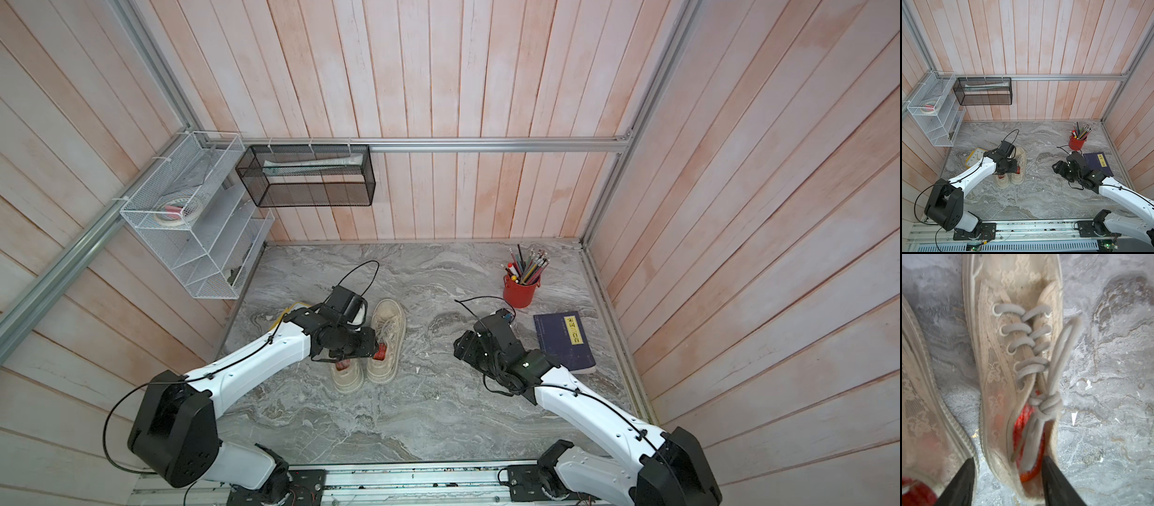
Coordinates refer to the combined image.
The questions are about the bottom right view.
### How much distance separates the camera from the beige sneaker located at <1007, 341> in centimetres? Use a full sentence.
The beige sneaker located at <1007, 341> appears at a camera distance of 11.0 cm.

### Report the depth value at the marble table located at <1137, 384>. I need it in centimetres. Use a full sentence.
The marble table located at <1137, 384> lies at roughly 25.5 cm from the camera.

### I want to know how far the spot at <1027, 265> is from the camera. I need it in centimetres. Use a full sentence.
The distance from the camera to the spot at <1027, 265> is 12.2 cm.

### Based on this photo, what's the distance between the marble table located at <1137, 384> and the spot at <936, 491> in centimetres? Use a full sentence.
The direct distance between the marble table located at <1137, 384> and the spot at <936, 491> works out to 29.6 cm.

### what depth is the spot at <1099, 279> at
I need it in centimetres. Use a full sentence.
The depth of the spot at <1099, 279> is 20.2 cm.

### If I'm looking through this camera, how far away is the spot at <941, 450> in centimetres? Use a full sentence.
The scene depth at the spot at <941, 450> is 9.7 cm.

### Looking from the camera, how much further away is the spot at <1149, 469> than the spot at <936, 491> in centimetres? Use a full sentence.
Measured from the camera, the spot at <1149, 469> sits behind the spot at <936, 491> by 20.9 cm.

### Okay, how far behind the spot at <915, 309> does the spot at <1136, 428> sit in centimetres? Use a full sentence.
From the camera, the spot at <1136, 428> is more distant than the spot at <915, 309> by 14.1 cm.

